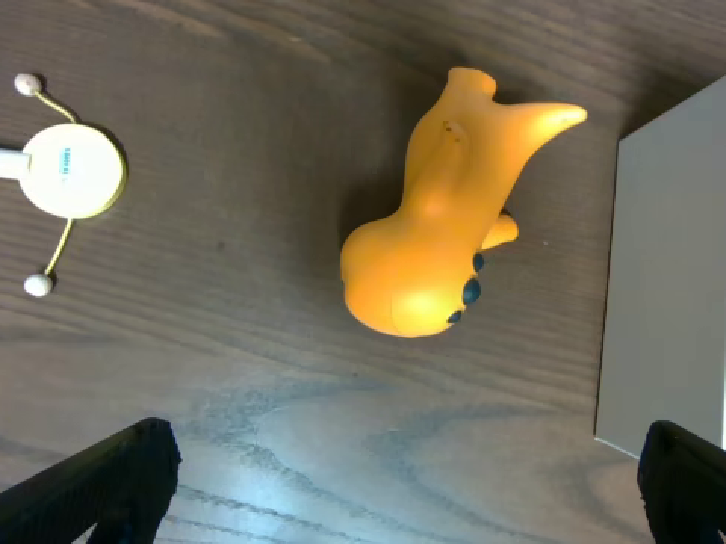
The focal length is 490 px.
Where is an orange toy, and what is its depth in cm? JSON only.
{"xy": [413, 262], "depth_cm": 22.3}
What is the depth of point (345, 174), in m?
0.287
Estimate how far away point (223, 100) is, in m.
0.281
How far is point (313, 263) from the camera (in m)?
0.280
